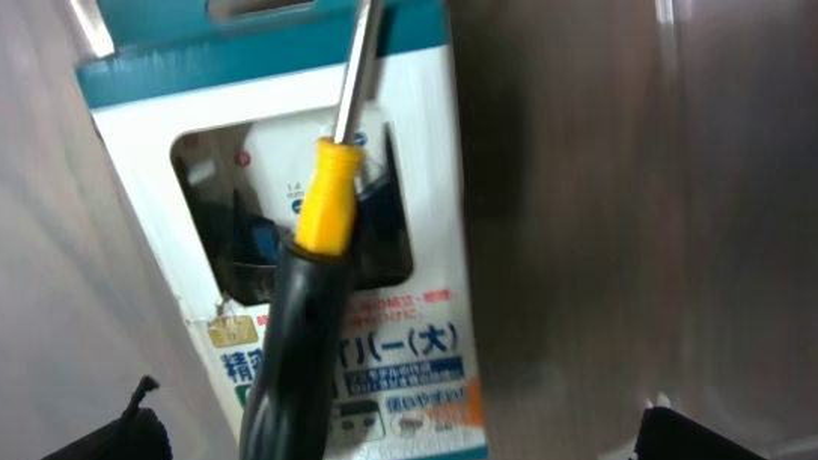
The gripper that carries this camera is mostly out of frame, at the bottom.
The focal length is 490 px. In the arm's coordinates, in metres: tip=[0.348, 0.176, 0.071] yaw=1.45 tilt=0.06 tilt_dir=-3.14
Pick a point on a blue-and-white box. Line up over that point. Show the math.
Blue-and-white box: at (410, 323)
Spot straight below the gripper: (399, 351)
Error right in the picture ≈ 0.003 m
Error up in the picture ≈ 0.009 m
Picture right, in the arm's axes = (cos(yaw), sin(yaw)) = (cos(1.45), sin(1.45)) = (0.121, 0.993)
Picture up, in the arm's axes = (-sin(yaw), cos(yaw)) = (-0.993, 0.121)
Move = error right × picture right + error up × picture up = 0.003 × (0.121, 0.993) + 0.009 × (-0.993, 0.121) = (-0.009, 0.004) m
New position = tip + move = (0.348, 0.176) + (-0.009, 0.004) = (0.339, 0.180) m
Length of the move = √((-0.009)² + 0.004²) = 0.010 m
Lined up to begin with (within 0.02 m)? 0.010 < 0.02, so yes
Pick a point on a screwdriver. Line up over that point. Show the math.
Screwdriver: at (300, 347)
Spot straight below the gripper: (399, 351)
Error right in the picture ≈ -0.023 m
Error up in the picture ≈ 0.009 m
Picture right, in the arm's axes = (cos(yaw), sin(yaw)) = (cos(1.45), sin(1.45)) = (0.121, 0.993)
Picture up, in the arm's axes = (-sin(yaw), cos(yaw)) = (-0.993, 0.121)
Move = error right × picture right + error up × picture up = -0.023 × (0.121, 0.993) + 0.009 × (-0.993, 0.121) = (-0.012, -0.022) m
New position = tip + move = (0.348, 0.176) + (-0.012, -0.022) = (0.336, 0.154) m
Length of the move = √((-0.012)² + (-0.022)²) = 0.025 m
Lined up to begin with (within 0.02 m)? 0.025 ≥ 0.02, so no
